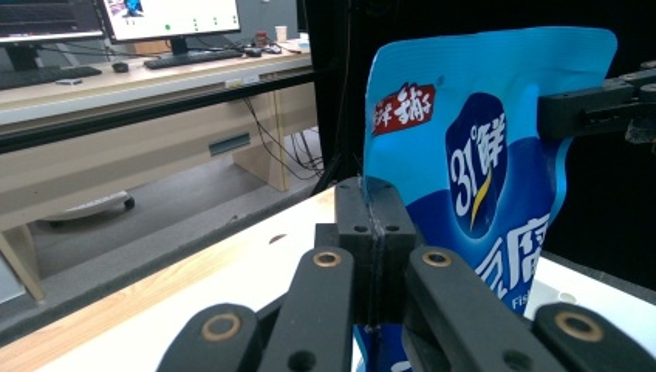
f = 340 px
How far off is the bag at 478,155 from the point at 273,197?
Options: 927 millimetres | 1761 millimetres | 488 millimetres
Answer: 1761 millimetres
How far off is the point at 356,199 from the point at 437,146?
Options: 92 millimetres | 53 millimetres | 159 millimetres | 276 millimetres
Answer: 53 millimetres
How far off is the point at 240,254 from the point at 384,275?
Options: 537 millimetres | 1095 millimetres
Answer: 537 millimetres
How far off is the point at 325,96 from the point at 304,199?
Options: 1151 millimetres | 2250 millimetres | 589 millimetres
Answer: 589 millimetres
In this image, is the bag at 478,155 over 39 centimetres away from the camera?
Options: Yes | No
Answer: No
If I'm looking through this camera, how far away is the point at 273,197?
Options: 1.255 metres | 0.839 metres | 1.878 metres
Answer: 1.878 metres
